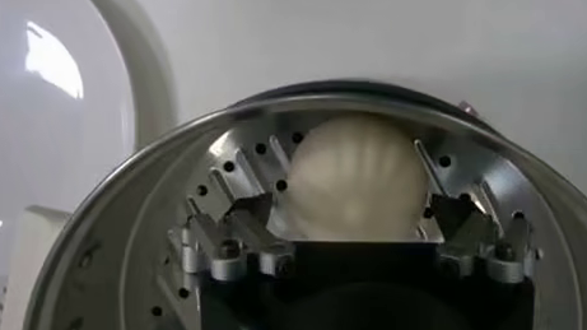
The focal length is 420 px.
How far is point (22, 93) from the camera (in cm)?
40.6
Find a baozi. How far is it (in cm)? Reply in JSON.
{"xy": [352, 180], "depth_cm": 19.8}
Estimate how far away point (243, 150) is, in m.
0.248
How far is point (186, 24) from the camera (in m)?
0.390
